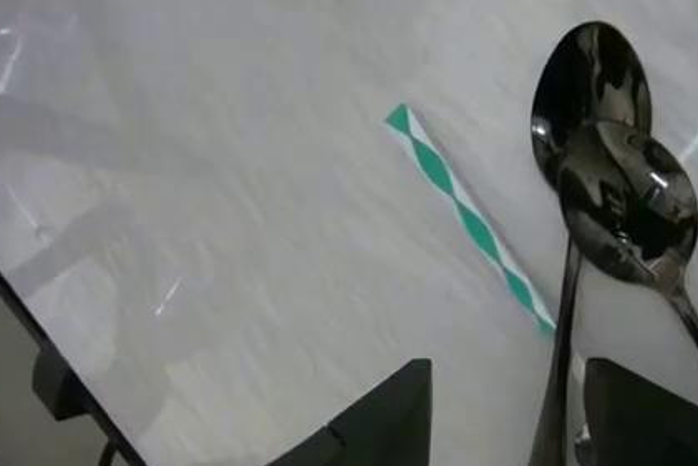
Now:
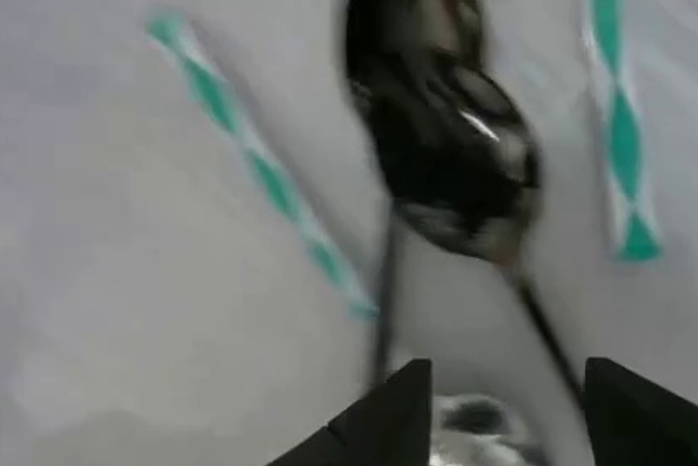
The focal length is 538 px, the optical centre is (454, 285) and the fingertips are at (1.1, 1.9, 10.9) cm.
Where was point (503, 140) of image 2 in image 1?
[669, 187]
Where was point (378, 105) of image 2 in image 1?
[563, 164]
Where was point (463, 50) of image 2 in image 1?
[637, 122]
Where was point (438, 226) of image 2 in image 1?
[609, 258]
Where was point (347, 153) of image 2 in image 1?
[538, 210]
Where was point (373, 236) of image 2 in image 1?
[558, 269]
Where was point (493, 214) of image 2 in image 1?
[657, 249]
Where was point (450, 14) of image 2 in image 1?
[629, 96]
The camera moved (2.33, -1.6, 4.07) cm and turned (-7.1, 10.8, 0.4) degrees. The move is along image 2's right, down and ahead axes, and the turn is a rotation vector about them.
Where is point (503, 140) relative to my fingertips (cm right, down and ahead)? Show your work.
Match in image 1: (669, 187)
Lens distortion: small
Corrected for the turn = (669, 187) rotated by (7.1, -10.8, -0.4) degrees = (562, 122)
Parallax in x = 562 - 503 = 59 px
Pixels from centre = 562 - 454 = 108 px
Depth = (focal length * move right - pixels from centre * move ahead) / parallax = (538 * 2.33 - 108 * 4.07) / 59 = (1253.54 - 439.56) / 59 = 813.98 / 59 = 13.8 cm
Right of the camera = (x - centre x) * depth / focal length = (503 - 454) * 13.8 / 538 = 1.3 cm
Down from the camera = (y - centre y) * depth / focal length = (140 - 285) * 13.8 / 538 = -3.7 cm
Offset = (right, down, depth) - fingertips = (1.3, -3.7, 13.8) - (1.1, 1.9, 10.9) = (0.2, -5.6, 2.9) cm
Would the fingertips close on that exact spot? no
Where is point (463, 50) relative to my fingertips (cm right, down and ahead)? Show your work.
Match in image 1: (637, 122)
Lens distortion: small
Corrected for the turn = (637, 122) rotated by (7.1, -10.8, -0.4) degrees = (534, 54)
Parallax in x = 534 - 463 = 71 px
Pixels from centre = 534 - 454 = 80 px
Depth = (focal length * move right - pixels from centre * move ahead) / parallax = (538 * 2.33 - 80 * 4.07) / 71 = (1253.54 - 325.6) / 71 = 927.94 / 71 = 13.1 cm
Right of the camera = (x - centre x) * depth / focal length = (463 - 454) * 13.1 / 538 = 0.2 cm
Down from the camera = (y - centre y) * depth / focal length = (50 - 285) * 13.1 / 538 = -5.7 cm
Offset = (right, down, depth) - fingertips = (0.2, -5.7, 13.1) - (1.1, 1.9, 10.9) = (-0.9, -7.6, 2.2) cm
Would the fingertips close on that exact spot? no
